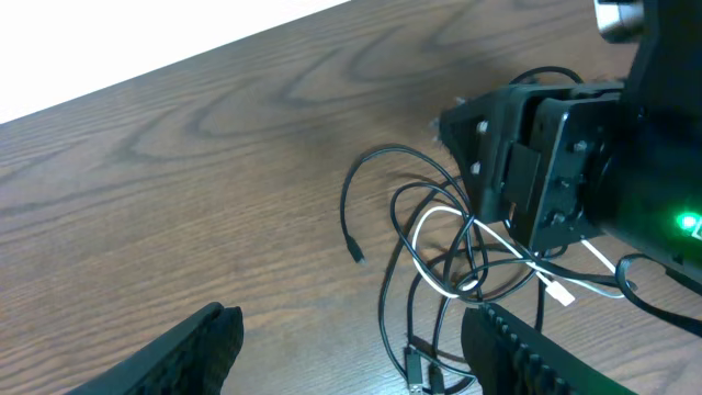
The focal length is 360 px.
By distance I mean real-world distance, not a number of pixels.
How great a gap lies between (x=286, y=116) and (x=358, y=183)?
121 mm

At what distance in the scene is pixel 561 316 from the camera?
1.180 feet

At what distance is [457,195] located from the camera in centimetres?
39.8

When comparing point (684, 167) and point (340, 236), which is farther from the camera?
point (340, 236)

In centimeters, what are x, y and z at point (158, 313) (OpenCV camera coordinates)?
(-20.6, 12.2, 37.3)

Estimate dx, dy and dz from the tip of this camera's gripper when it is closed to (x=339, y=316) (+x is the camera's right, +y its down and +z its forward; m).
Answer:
(-0.014, 0.089, 0.272)

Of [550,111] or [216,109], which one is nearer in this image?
[550,111]

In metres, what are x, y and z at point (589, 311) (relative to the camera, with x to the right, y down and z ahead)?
(0.241, 0.116, 0.360)

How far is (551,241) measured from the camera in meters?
0.154

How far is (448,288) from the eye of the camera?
0.368 metres

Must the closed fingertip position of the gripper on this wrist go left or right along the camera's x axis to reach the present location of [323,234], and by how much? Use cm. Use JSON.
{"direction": "left", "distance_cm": 3.2}

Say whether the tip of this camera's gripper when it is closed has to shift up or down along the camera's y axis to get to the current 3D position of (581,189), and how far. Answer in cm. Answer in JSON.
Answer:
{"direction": "up", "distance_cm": 3.7}

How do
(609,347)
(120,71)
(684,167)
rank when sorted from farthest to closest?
(120,71) > (609,347) > (684,167)

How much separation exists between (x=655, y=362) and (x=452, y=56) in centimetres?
39.2

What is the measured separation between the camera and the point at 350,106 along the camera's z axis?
0.431 meters

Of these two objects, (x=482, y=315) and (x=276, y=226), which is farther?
(x=276, y=226)

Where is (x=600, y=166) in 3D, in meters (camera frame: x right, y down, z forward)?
(0.098, -0.013, 0.141)

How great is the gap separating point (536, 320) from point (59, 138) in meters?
0.586

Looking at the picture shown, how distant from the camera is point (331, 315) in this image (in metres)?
0.367

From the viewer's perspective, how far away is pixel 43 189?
415 mm

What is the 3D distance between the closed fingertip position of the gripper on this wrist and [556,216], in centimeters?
10.4

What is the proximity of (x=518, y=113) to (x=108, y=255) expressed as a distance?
1.414 feet

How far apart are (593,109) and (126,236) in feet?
1.448

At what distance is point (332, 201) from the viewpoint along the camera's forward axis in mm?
400

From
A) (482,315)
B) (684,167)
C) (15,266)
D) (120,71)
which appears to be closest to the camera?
(482,315)

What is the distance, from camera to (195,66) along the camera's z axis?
453 millimetres

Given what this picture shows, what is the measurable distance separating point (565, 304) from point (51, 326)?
0.538m
